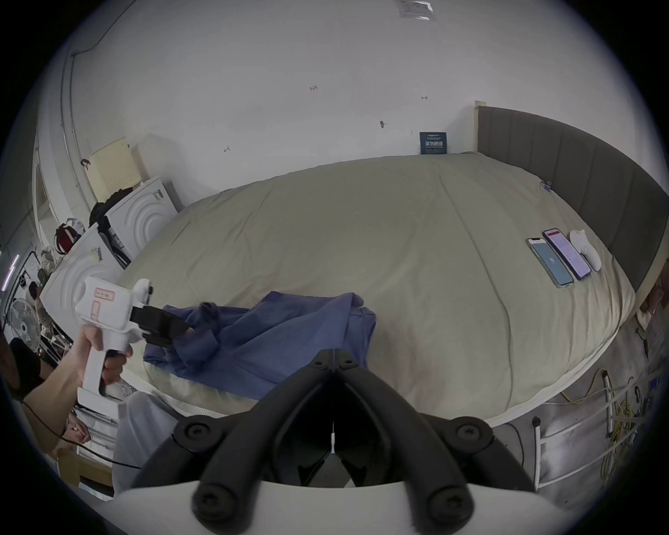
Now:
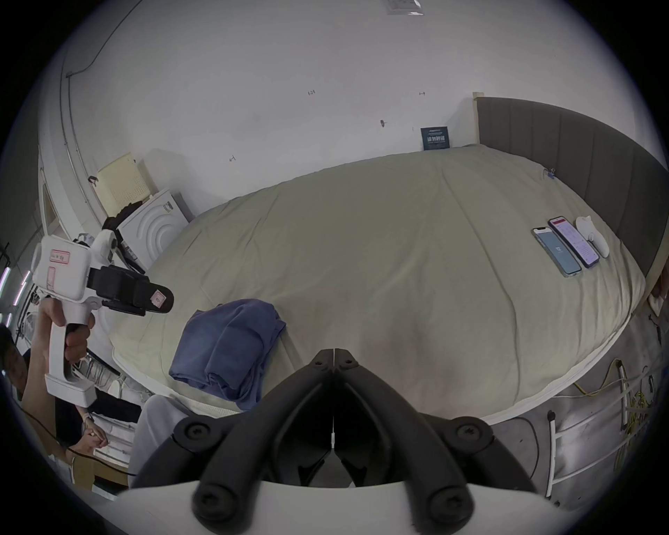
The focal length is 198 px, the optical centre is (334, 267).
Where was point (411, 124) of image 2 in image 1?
[410, 127]
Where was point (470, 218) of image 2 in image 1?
[466, 224]
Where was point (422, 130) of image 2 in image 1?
[421, 134]
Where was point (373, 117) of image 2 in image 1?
[372, 118]
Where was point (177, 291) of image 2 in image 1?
[163, 281]
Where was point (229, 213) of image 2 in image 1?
[220, 204]
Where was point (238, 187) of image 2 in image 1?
[230, 179]
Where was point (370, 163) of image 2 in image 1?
[366, 163]
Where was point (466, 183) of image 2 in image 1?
[463, 189]
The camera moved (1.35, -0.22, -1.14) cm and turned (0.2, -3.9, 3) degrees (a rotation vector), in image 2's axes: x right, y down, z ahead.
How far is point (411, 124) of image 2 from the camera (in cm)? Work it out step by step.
Match in image 1: (410, 127)
Lens distortion: too large to triangulate
Depth ≈ 89.2 cm
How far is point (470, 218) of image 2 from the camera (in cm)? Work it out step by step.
Match in image 1: (466, 224)
Lens distortion: too large to triangulate
Depth ≈ 38.0 cm
